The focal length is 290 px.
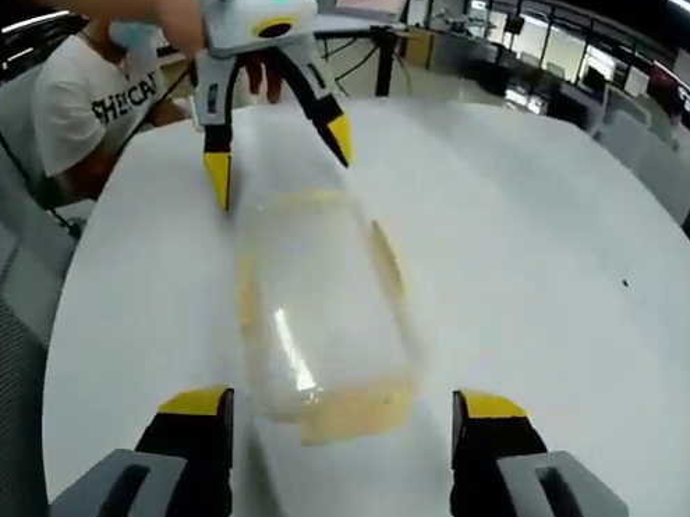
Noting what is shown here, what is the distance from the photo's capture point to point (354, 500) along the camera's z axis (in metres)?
0.117

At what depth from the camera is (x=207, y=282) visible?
207mm

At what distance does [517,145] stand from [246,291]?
50.2cm

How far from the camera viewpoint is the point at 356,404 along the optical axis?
0.507 ft

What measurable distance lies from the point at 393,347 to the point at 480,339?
65 mm

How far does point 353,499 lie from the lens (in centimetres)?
11.8

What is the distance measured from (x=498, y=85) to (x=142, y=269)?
5165 millimetres

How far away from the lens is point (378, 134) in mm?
394

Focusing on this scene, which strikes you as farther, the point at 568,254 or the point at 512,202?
the point at 512,202

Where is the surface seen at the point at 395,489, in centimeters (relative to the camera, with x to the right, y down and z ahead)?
(2.9, 12.5, 12.2)

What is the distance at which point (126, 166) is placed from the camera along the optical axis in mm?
330

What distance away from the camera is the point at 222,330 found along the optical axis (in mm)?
181

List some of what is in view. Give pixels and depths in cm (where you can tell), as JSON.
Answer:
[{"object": "white shirt", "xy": [101, 99]}, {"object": "yellow latch", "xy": [345, 410], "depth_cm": 15.2}]

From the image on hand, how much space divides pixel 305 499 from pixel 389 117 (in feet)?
1.621

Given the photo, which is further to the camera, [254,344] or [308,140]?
[308,140]

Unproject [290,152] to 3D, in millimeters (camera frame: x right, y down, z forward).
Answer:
(-66, -130, 342)

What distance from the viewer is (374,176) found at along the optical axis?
31.5cm

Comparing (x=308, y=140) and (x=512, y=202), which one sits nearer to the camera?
(x=512, y=202)
